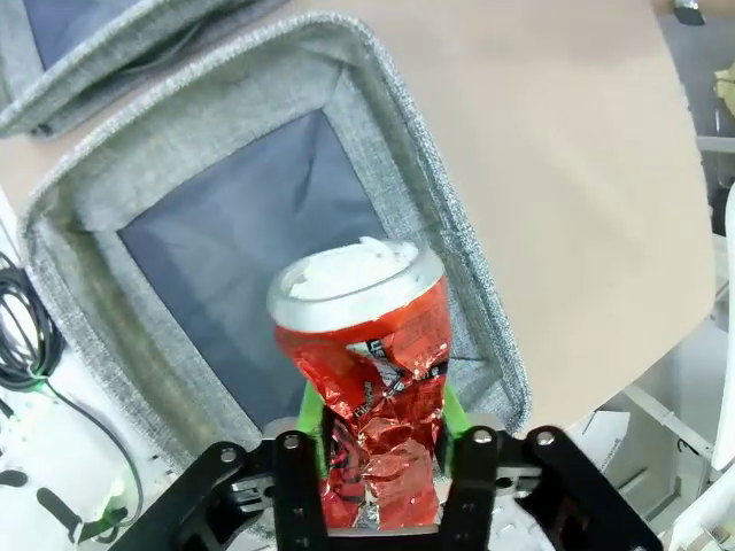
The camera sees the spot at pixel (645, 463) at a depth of 157.6 centimetres.
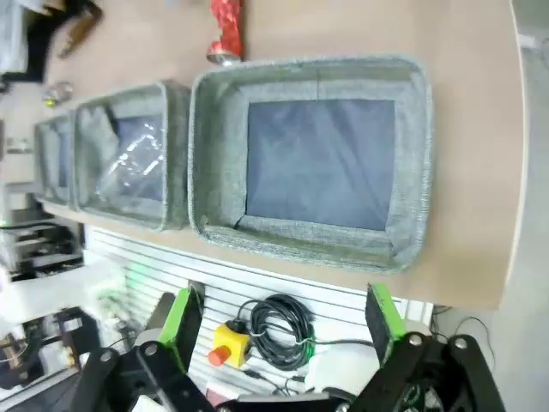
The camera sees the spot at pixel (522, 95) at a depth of 27.0 centimetres.
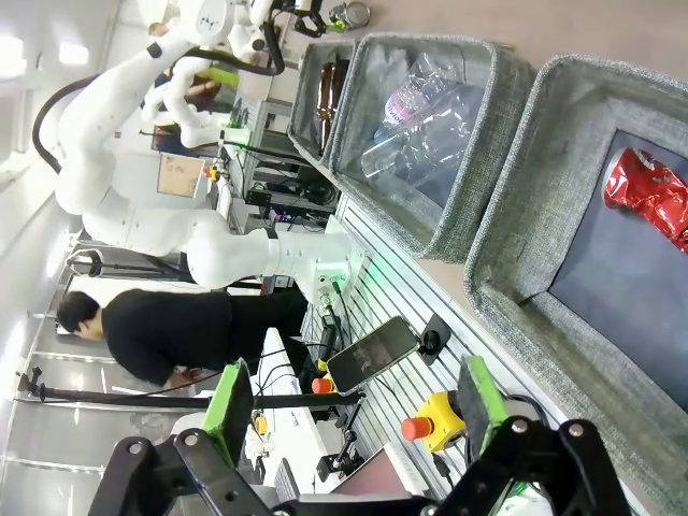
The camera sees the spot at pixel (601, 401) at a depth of 23.1 centimetres.
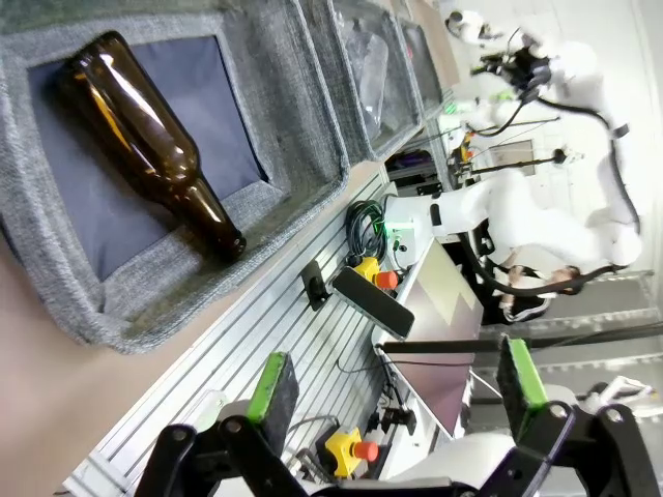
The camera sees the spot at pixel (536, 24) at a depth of 248.5 centimetres.
